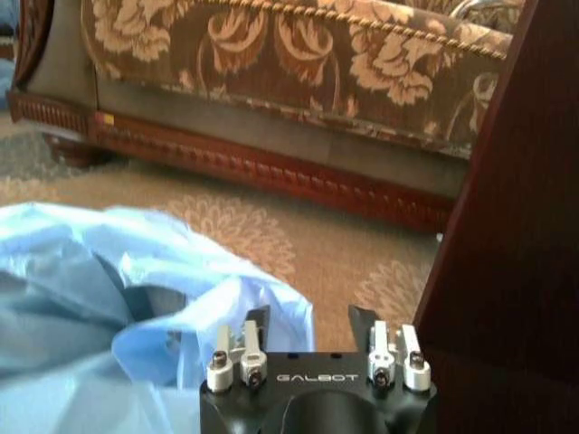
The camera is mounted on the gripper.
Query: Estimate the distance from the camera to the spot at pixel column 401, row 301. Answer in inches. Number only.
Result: 29.1
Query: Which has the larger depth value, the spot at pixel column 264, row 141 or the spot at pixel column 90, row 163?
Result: spot at pixel column 90, row 163
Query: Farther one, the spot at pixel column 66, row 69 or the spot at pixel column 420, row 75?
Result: spot at pixel column 66, row 69
